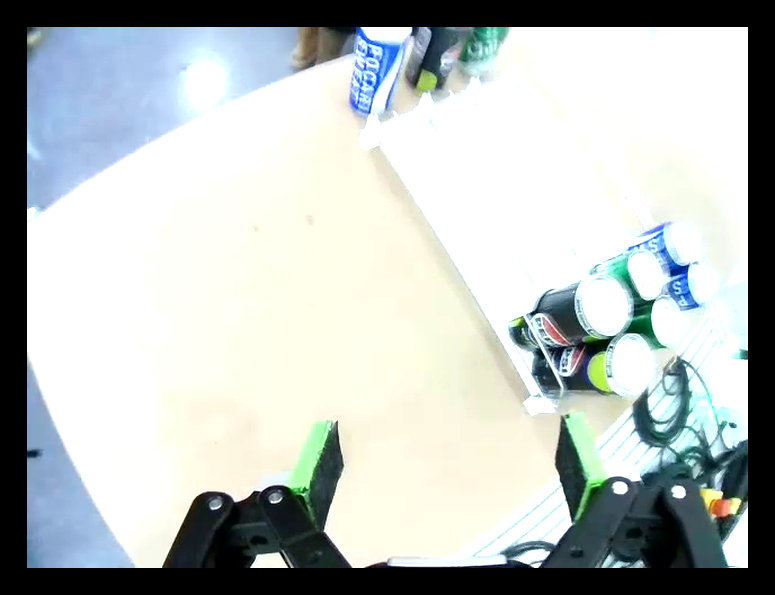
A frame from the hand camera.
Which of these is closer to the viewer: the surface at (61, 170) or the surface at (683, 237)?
The surface at (683, 237).
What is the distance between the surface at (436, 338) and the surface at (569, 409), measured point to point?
19.4 cm.
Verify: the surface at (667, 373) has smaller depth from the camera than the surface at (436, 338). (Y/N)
N.
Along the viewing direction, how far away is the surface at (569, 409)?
45.9 cm.
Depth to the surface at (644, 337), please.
34.2 cm.
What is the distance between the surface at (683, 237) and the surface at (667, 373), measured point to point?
42.4 cm.
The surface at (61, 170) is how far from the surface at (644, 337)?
196.5 cm.
